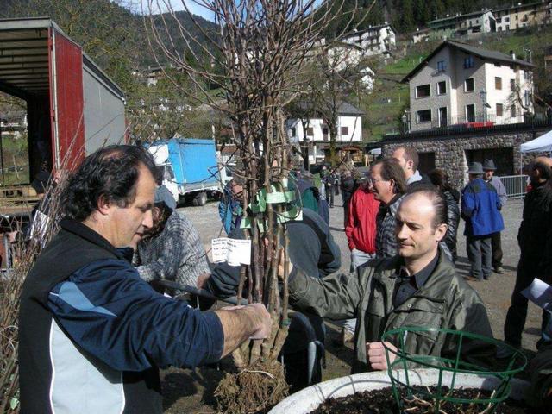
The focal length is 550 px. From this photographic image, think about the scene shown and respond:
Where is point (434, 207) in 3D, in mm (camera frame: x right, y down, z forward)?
(750, 2, 2615)

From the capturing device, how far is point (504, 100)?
59625 mm

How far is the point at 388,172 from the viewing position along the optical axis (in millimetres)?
4598

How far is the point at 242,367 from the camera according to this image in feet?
9.43

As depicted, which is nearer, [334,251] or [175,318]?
[175,318]

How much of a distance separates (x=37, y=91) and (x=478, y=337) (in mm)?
15795

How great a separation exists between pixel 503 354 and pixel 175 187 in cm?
2212

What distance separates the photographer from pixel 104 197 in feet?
5.80

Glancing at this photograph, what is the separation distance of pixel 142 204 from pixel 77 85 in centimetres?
648

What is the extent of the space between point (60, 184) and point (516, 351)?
318 centimetres

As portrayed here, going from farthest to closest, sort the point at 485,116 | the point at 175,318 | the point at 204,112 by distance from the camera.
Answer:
1. the point at 485,116
2. the point at 204,112
3. the point at 175,318

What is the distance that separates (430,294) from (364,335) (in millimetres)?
413

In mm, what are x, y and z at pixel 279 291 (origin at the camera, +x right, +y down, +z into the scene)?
(20, 430, 2826)

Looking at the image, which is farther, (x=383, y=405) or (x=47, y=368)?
(x=383, y=405)

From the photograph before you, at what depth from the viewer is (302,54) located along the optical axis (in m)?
2.72

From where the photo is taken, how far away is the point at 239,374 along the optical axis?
9.42 feet

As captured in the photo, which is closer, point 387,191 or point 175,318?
point 175,318

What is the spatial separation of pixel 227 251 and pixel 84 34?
66.0ft

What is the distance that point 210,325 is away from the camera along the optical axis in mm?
1646

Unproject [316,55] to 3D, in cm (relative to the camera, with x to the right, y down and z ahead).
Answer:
(21, -77, 281)

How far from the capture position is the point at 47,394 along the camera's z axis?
5.36 ft

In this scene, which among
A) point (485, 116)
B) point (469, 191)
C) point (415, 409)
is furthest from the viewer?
point (485, 116)

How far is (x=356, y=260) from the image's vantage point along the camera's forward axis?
5.87m
